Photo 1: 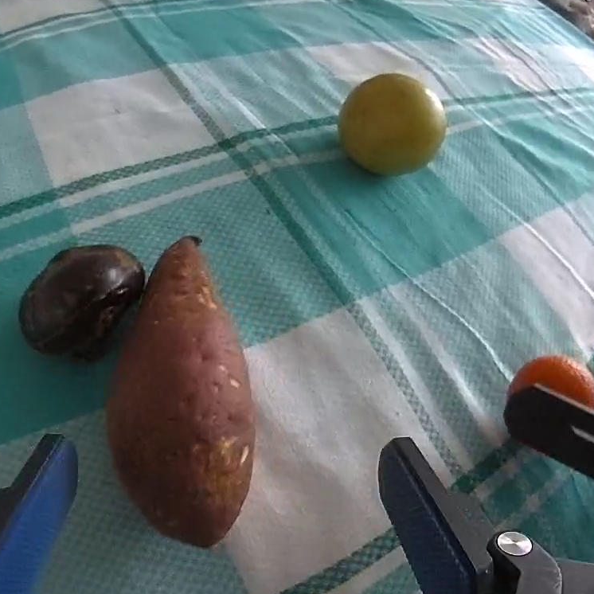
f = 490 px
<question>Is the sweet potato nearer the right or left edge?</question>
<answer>left</answer>
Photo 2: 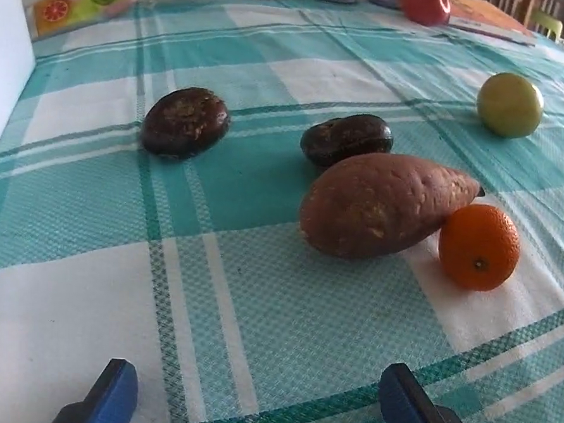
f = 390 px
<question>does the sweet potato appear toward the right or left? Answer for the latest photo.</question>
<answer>right</answer>
